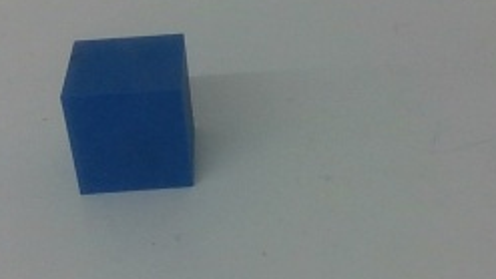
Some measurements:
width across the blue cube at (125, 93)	5.0 centimetres
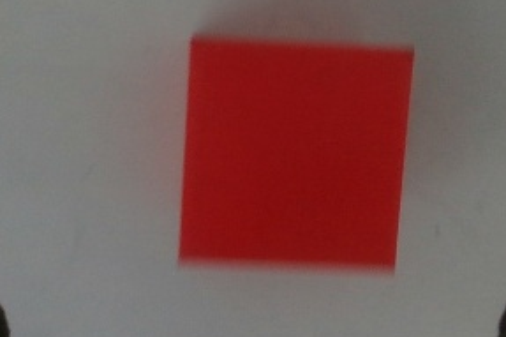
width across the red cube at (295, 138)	4.8 centimetres
